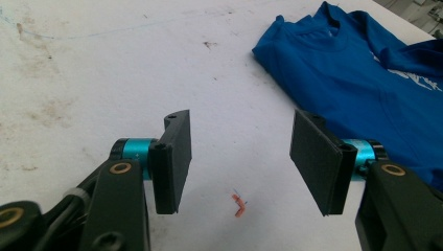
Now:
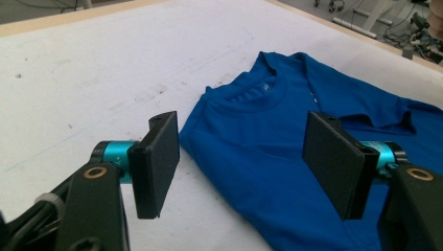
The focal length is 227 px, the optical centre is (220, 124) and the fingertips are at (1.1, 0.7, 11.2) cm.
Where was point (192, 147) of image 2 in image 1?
[276, 56]
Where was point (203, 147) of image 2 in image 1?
[287, 58]
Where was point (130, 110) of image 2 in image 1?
[202, 18]
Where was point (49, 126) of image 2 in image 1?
[125, 10]
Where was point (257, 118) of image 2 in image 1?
[325, 56]
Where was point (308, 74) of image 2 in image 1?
[369, 34]
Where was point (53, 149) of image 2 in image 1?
[131, 30]
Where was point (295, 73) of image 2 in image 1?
[354, 31]
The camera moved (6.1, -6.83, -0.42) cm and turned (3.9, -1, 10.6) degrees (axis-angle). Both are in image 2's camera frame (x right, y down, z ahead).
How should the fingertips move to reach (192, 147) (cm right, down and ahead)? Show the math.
Same point in image 1: (276, 56)
Lens distortion: small
Corrected for the turn = (276, 56) rotated by (-3.9, 1, -10.6) degrees = (267, 63)
Shift in y = 63 − 147 = -84 px
Pixels from centre = 63 − 124 = -61 px
Depth = (focal length × move down − pixels from centre × move ahead) ÷ shift = (227 × (-6.83) − (-61) × (-0.42)) ÷ (-84) = (-1550.41 − 25.62) ÷ (-84) = -1576.03 ÷ (-84) = 18.8 cm
Right of the camera = (x − centre x) × depth ÷ focal length = (192 − 220) × 18.8 ÷ 227 = -2.3 cm
Down from the camera = (y − centre y) × depth ÷ focal length = (147 − 124) × 18.8 ÷ 227 = 1.9 cm
Offset = (right, down, depth) − fingertips = (-2.3, 1.9, 18.8) − (1.1, 0.7, 11.2) = (-3.4, 1.2, 7.6) cm
Would closing now pinch that exact spot? no
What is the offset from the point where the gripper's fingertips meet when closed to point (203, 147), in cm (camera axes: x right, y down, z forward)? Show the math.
Same point in image 1: (287, 58)
Lens distortion: small
Corrected for the turn = (287, 58) rotated by (-3.9, 1, -10.6) degrees = (278, 63)
Shift in y = 63 − 147 = -84 px
Pixels from centre = 63 − 124 = -61 px
Depth = (focal length × move down − pixels from centre × move ahead) ÷ shift = (227 × (-6.83) − (-61) × (-0.42)) ÷ (-84) = (-1550.41 − 25.62) ÷ (-84) = -1576.03 ÷ (-84) = 18.8 cm
Right of the camera = (x − centre x) × depth ÷ focal length = (203 − 220) × 18.8 ÷ 227 = -1.4 cm
Down from the camera = (y − centre y) × depth ÷ focal length = (147 − 124) × 18.8 ÷ 227 = 1.9 cm
Offset = (right, down, depth) − fingertips = (-1.4, 1.9, 18.8) − (1.1, 0.7, 11.2) = (-2.5, 1.2, 7.6) cm
Would closing now pinch that exact spot? no
